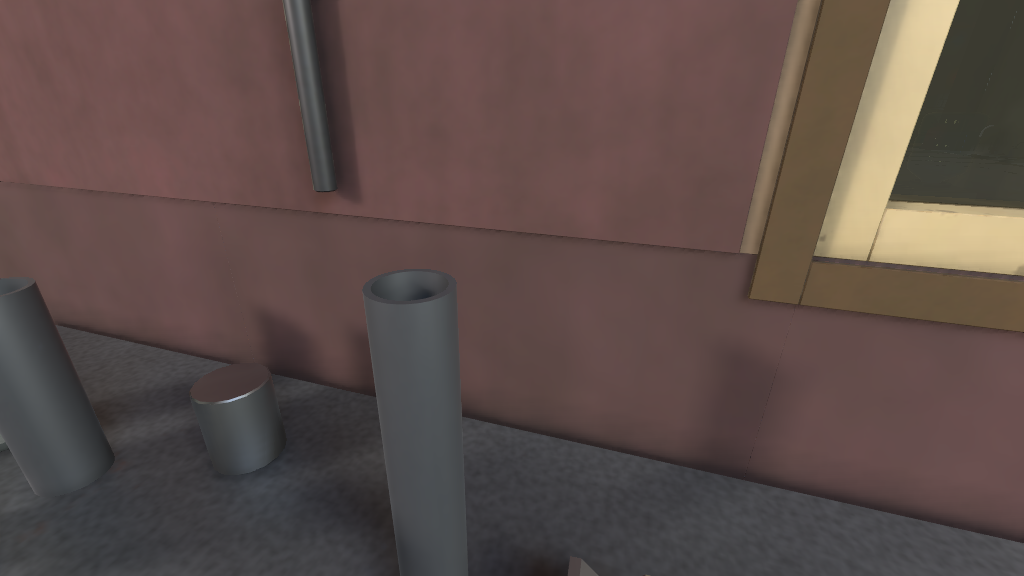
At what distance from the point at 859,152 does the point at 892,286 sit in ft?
0.365

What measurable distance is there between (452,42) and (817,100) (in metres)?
0.296

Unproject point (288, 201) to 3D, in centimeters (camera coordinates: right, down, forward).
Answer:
(-25.9, -10.0, 50.1)

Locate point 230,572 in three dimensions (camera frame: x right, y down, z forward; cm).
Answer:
(-22.5, 22.8, 34.6)

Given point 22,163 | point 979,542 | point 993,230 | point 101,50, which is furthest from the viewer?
point 22,163

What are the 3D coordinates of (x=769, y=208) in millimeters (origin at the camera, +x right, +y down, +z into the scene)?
(213, -66, 358)

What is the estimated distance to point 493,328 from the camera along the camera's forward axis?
486mm

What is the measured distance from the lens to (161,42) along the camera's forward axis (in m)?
0.472

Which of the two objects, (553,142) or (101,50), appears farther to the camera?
(101,50)

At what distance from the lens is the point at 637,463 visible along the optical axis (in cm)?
45.7

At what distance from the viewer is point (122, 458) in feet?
1.487

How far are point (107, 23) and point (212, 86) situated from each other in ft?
0.479

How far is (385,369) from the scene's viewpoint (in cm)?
22.1

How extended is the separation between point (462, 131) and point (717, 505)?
42.9cm

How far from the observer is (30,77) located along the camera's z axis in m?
0.550

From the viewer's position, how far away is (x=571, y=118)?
0.376m

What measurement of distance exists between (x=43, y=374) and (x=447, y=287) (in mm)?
414

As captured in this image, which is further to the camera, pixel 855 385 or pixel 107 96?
pixel 107 96

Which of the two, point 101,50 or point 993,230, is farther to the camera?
point 101,50

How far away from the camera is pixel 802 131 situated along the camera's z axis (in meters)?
0.329

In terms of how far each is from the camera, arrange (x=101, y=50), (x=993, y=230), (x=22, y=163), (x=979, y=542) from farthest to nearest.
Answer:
1. (x=22, y=163)
2. (x=101, y=50)
3. (x=979, y=542)
4. (x=993, y=230)

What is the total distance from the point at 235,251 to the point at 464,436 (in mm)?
381

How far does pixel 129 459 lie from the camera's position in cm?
45.2
